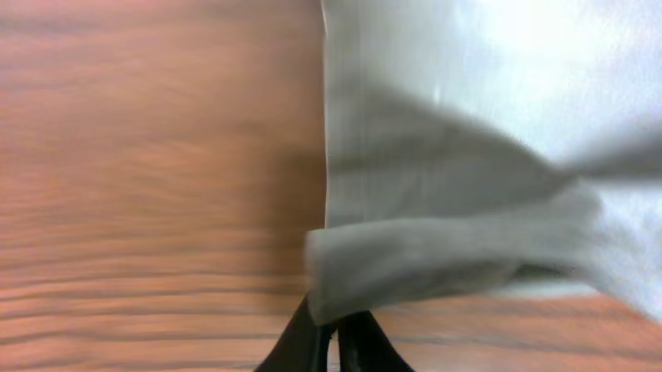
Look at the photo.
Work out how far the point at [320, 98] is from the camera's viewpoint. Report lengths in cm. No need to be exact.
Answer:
approx. 17 centimeters
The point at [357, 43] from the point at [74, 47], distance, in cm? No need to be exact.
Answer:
approx. 17 centimeters
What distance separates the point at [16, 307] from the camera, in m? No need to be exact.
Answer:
approx. 0.17 meters
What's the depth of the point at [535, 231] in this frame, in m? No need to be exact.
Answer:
approx. 0.14 meters
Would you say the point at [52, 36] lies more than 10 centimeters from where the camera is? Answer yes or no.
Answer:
yes
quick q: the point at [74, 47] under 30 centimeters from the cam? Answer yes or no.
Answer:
yes
